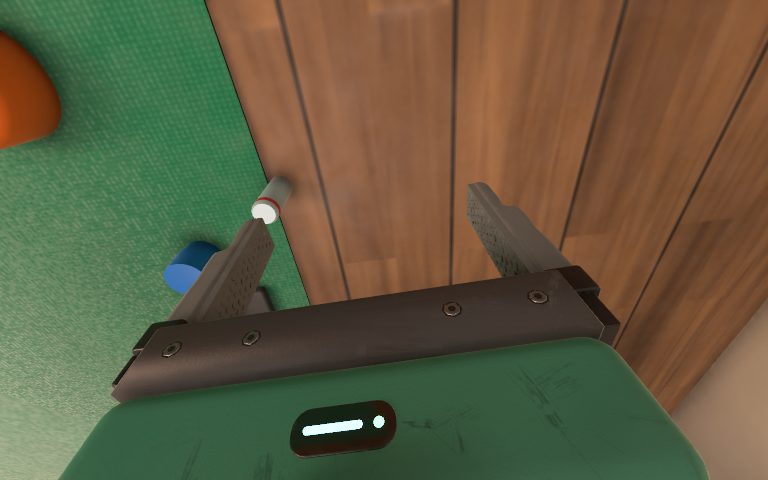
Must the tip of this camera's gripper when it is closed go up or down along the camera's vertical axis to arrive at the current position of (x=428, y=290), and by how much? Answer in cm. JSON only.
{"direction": "down", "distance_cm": 2.7}

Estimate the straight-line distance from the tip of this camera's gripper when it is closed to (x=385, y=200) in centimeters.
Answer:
26.1

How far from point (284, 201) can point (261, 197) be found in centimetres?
3.2

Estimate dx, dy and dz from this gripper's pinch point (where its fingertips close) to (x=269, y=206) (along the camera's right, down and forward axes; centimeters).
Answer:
(-11.9, -2.4, 16.6)

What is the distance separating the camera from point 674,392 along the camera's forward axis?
0.752 metres

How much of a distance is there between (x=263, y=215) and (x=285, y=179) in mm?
76

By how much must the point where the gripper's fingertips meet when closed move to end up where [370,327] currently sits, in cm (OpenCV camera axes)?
(0.7, 3.4, -9.3)

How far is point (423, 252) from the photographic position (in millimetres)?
474

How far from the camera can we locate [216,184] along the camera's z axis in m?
0.392

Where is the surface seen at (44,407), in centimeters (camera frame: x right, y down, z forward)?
(-74.9, 37.0, 65.0)

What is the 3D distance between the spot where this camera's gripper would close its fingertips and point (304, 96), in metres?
0.251

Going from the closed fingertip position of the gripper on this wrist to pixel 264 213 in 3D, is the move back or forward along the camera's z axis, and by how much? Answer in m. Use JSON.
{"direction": "forward", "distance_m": 0.171}

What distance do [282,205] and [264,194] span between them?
0.077 ft

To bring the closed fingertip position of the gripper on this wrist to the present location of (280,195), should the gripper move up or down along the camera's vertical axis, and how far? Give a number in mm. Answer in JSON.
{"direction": "up", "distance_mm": 41}

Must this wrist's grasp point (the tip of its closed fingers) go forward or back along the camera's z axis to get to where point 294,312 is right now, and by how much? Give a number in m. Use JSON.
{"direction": "back", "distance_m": 0.085}

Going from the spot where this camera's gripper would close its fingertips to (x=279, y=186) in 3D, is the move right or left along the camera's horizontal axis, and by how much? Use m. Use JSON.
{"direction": "left", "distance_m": 0.121}

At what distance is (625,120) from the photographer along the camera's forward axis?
376mm

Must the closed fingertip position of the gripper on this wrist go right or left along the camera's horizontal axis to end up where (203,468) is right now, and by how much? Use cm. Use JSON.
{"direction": "left", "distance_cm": 2.1}

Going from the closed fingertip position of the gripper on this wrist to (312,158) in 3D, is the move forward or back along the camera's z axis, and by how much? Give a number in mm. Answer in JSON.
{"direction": "forward", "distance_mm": 219}

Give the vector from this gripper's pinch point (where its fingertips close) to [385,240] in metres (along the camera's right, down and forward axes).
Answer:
(0.012, 0.014, 0.294)
